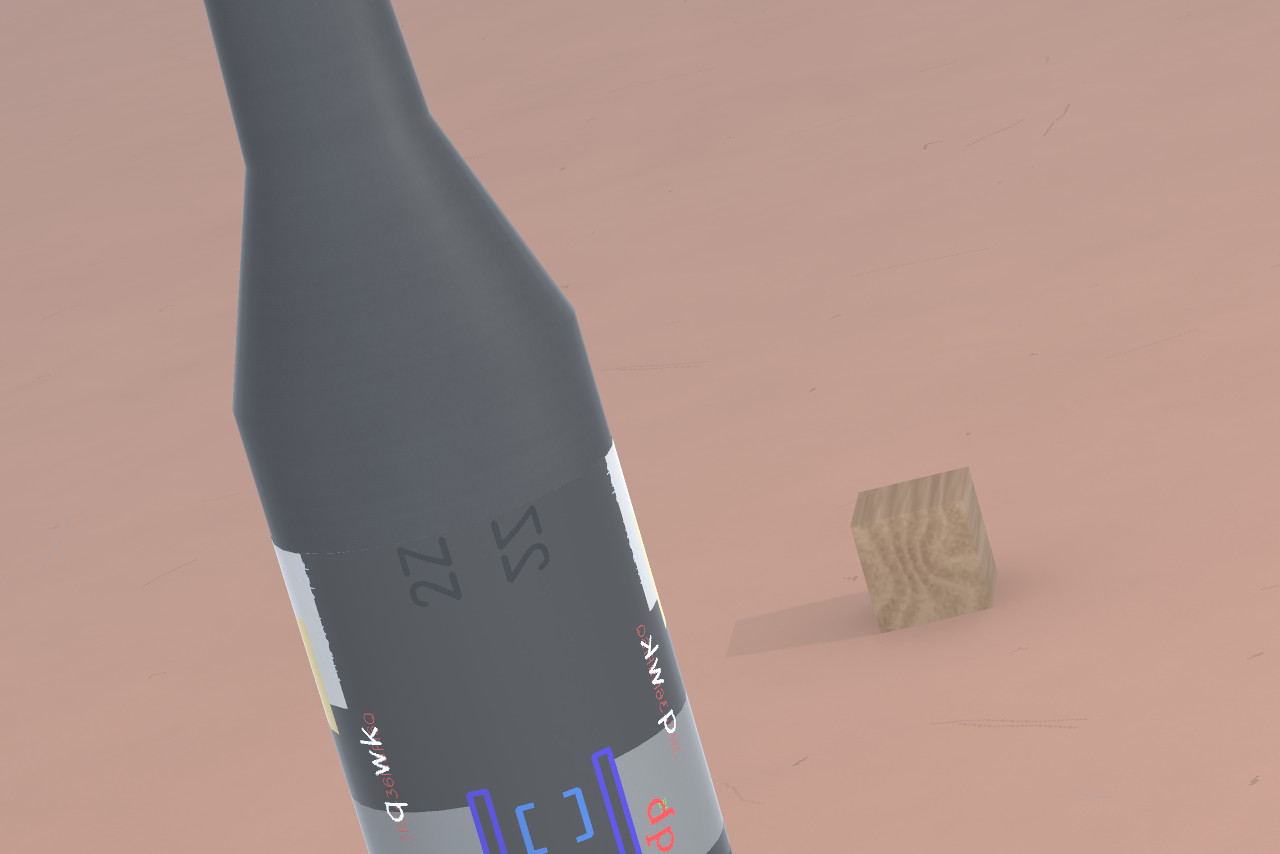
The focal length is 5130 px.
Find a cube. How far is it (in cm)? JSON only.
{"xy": [924, 550], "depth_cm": 110.7}
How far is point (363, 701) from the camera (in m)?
0.85
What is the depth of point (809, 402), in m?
1.32
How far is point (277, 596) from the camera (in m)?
1.28
